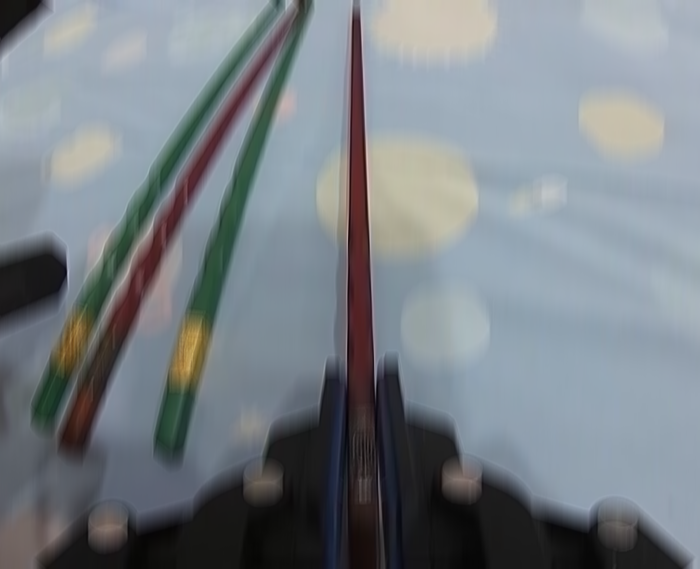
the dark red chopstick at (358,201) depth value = 16 cm
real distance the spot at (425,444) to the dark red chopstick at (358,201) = 9 cm
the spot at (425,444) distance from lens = 9 cm
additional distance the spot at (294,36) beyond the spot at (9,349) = 7 cm
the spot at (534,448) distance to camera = 12 cm
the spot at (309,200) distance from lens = 17 cm
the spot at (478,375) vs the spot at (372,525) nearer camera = The spot at (372,525)
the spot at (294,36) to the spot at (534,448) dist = 21 cm
